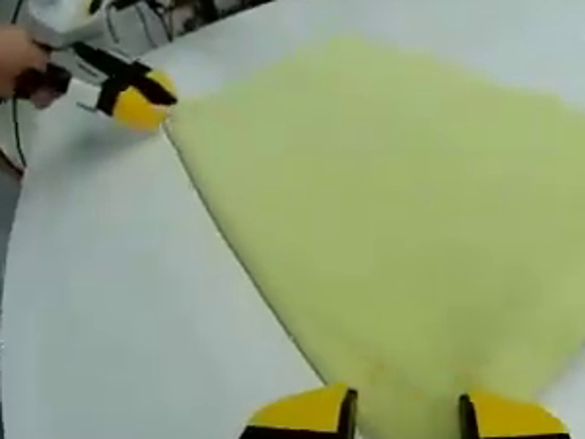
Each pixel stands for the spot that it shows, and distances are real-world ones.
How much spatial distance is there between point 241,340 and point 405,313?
7.0 centimetres

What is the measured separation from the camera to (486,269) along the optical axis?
15.8cm

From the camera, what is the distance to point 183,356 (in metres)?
0.17

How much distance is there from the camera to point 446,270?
165 mm

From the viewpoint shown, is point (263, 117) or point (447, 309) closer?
point (447, 309)

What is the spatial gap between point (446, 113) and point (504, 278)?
14.4cm

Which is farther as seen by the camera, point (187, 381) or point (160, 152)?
point (160, 152)

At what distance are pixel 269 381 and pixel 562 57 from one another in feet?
1.15

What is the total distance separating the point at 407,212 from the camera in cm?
19.7

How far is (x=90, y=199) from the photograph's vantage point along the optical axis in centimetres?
31.1

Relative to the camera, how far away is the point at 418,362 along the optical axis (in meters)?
0.14

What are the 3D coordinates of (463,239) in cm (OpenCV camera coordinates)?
(7.6, 1.0, 17.4)

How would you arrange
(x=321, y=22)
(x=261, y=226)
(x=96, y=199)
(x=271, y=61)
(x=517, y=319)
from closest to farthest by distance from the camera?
(x=517, y=319), (x=261, y=226), (x=96, y=199), (x=271, y=61), (x=321, y=22)

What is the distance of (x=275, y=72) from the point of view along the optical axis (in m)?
0.39

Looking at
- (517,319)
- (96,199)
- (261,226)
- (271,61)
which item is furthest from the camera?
(271,61)

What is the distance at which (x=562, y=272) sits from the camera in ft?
0.47

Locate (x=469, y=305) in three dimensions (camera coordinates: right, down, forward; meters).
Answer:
(0.068, 0.035, 0.148)

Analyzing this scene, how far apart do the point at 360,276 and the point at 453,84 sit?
193 mm

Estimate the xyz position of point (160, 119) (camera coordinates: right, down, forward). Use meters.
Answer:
(-0.129, -0.091, 0.370)

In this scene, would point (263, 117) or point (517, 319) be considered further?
point (263, 117)

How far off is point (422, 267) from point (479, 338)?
0.04m

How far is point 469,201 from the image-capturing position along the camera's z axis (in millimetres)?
190

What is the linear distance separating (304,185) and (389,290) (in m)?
0.09
